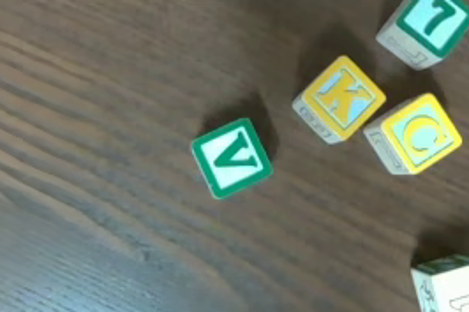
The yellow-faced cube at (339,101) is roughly 3.4 cm across.
